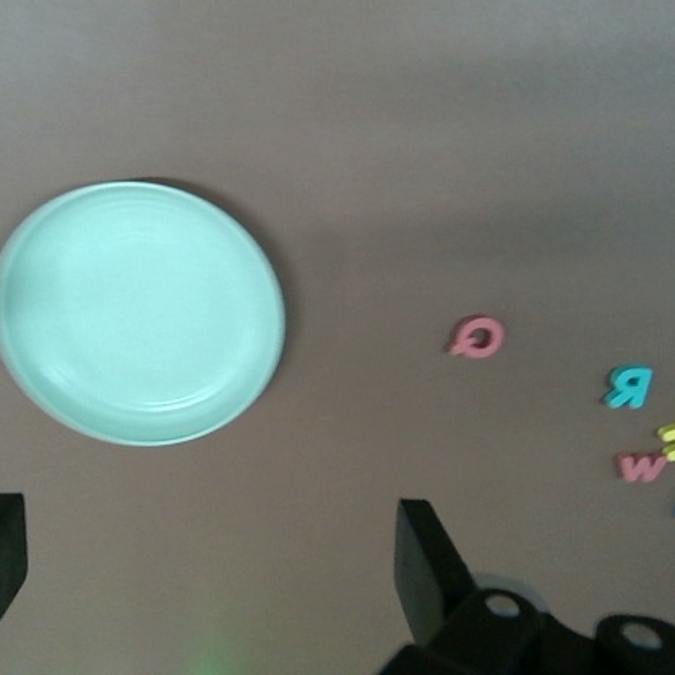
### To come in line with the gripper, should the blue letter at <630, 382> be moved right or left in this photo?
left

### From the camera's view, does the plate at <140, 318> sit left or right of the gripper?
left

